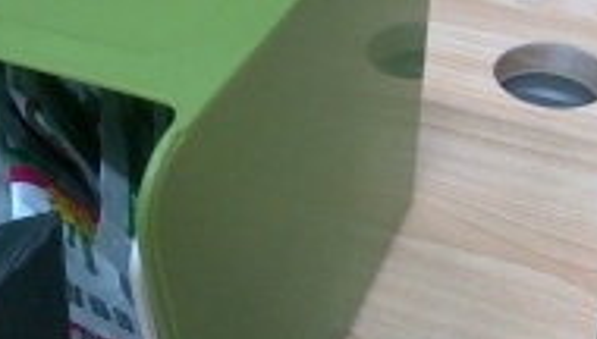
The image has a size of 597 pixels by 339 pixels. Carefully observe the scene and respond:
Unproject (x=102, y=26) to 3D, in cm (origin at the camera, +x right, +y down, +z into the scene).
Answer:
(-3.4, -2.5, 12.0)

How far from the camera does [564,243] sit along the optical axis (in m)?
0.241

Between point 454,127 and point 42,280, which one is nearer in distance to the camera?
point 42,280

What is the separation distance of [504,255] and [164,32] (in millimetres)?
162

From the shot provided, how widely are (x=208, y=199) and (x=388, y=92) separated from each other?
9.5 cm

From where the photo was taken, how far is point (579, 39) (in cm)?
33.2

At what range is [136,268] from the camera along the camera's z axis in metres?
0.093

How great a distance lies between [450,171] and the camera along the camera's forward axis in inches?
10.68

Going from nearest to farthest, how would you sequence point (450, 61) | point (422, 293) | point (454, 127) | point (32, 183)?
1. point (32, 183)
2. point (422, 293)
3. point (454, 127)
4. point (450, 61)

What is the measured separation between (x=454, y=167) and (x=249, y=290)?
0.535ft

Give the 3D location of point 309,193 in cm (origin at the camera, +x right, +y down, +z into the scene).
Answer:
(0.2, 0.5, 14.6)

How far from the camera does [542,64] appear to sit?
339 mm

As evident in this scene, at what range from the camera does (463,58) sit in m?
0.327

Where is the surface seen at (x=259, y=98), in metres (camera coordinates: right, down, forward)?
(-0.006, -0.011, 0.112)

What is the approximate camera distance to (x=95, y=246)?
0.530ft

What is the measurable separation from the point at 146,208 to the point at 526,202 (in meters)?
0.197

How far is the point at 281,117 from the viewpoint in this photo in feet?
0.400

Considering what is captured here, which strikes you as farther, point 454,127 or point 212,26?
point 454,127

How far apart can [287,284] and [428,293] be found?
0.315 ft

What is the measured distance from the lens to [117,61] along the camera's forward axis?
4.19 inches

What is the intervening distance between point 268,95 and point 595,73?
0.829 ft

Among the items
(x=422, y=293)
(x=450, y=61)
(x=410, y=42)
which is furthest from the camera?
(x=450, y=61)

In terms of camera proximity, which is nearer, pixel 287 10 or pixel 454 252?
pixel 287 10
